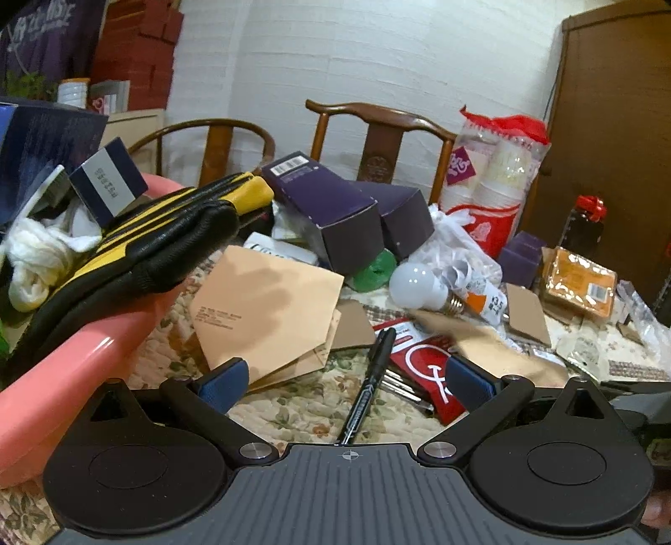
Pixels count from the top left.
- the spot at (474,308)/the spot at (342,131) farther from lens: The spot at (342,131).
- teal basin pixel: Not in the image.
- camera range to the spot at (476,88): 41 in.
